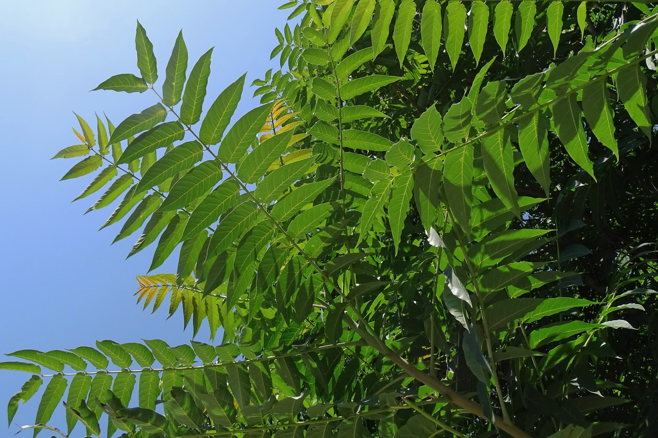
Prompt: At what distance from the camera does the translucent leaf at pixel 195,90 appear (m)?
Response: 0.769 metres.

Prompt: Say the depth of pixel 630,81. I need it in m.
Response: 0.637 metres.

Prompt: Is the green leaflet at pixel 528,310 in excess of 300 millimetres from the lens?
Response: Yes.

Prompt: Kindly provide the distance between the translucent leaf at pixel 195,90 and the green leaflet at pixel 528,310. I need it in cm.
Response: 46.1 centimetres.

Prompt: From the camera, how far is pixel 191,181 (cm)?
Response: 76.5 centimetres.

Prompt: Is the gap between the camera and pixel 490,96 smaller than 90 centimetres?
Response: Yes.

